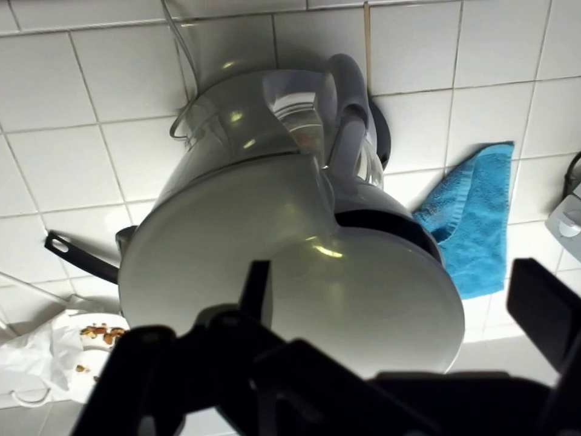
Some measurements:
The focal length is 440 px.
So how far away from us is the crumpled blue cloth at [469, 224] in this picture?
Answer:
26.2 inches, roughly.
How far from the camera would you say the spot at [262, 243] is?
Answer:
The spot at [262, 243] sits about 10.6 inches away.
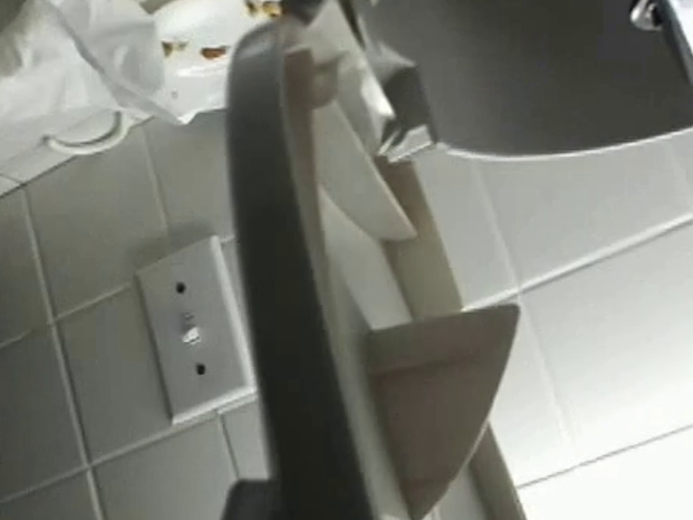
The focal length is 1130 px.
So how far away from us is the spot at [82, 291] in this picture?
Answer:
32.4 inches, roughly.
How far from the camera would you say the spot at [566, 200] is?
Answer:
The spot at [566, 200] sits about 27.0 inches away.
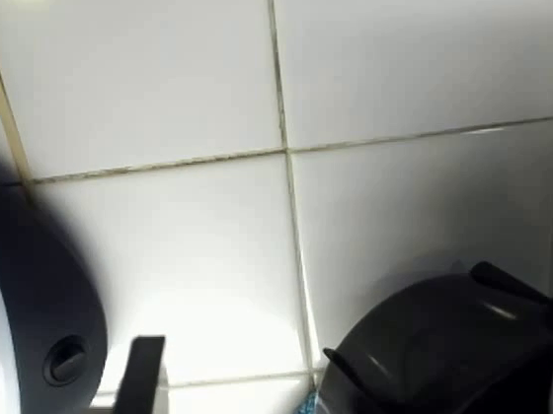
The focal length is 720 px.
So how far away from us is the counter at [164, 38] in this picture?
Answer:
11.5 inches, roughly.
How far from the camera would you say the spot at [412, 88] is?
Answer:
The spot at [412, 88] sits about 11.9 inches away.
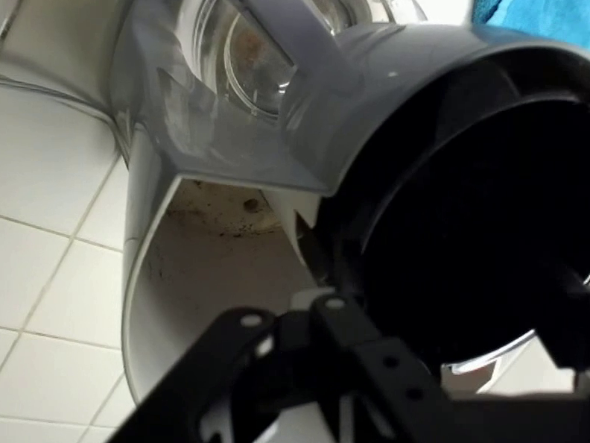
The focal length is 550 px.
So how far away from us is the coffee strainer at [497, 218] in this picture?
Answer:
9.6 inches, roughly.
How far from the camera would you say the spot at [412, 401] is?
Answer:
The spot at [412, 401] sits about 3.4 inches away.
